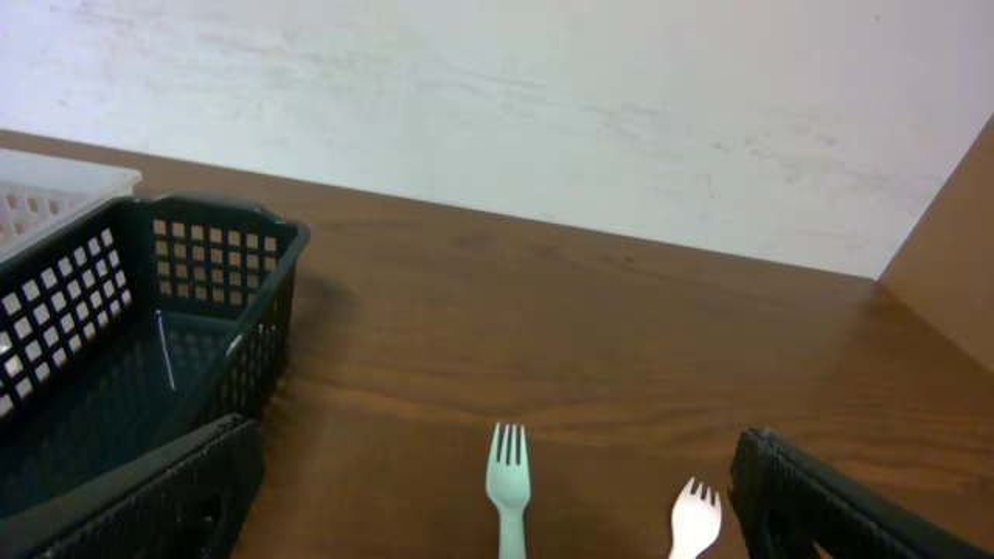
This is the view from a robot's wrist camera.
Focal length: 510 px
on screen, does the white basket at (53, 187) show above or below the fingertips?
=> Above.
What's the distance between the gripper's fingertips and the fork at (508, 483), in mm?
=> 210
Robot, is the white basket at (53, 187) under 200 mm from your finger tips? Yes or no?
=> No.
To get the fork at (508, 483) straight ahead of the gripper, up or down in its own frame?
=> down
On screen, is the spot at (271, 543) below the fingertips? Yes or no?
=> Yes.
